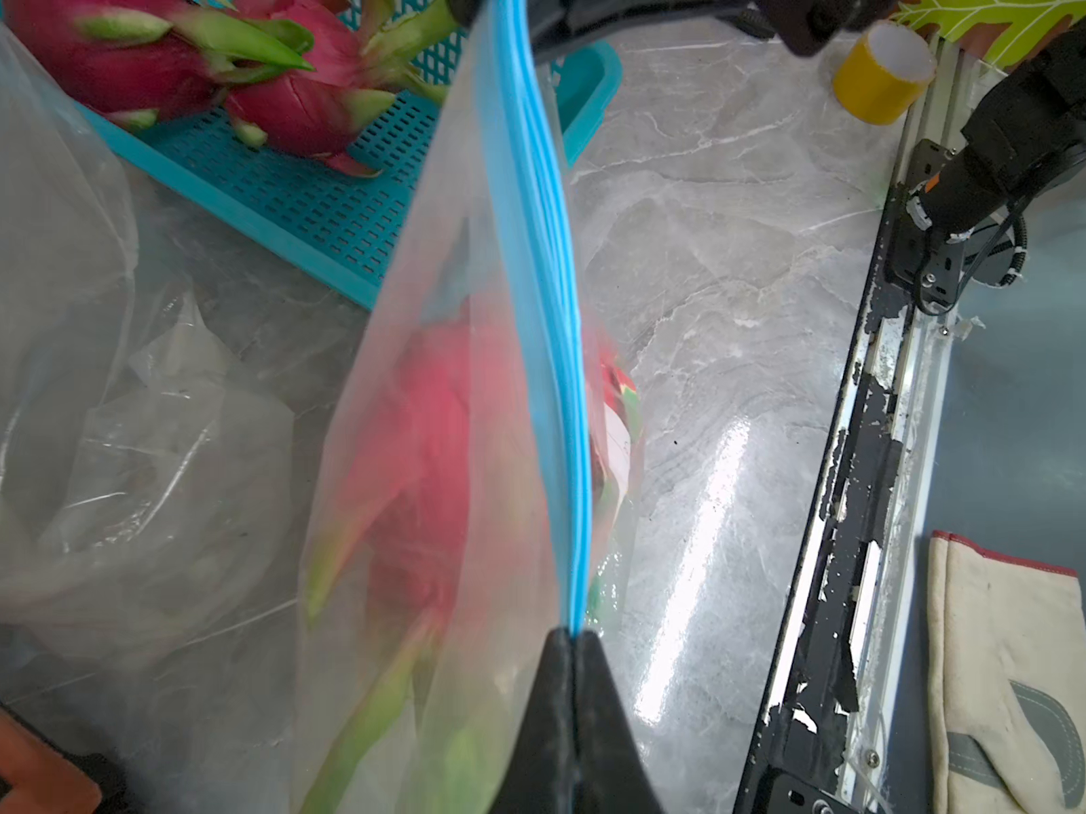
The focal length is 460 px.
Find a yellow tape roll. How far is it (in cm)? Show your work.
Location: (888, 72)
Opposite edges: (853, 48), (915, 99)
Apparent size = sqrt((915 - 853)**2 + (99 - 48)**2) = 80 px
Real size ~ 8.7 cm
Depth = focal length * real size / apparent size = 460 * 8.7 / 80 = 50.0 cm
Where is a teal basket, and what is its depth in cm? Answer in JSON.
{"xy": [326, 218], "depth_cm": 37.0}
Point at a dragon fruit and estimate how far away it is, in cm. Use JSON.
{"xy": [141, 60], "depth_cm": 26.5}
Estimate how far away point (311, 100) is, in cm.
31.1
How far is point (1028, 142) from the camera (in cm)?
36.9
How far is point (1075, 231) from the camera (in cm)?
52.6
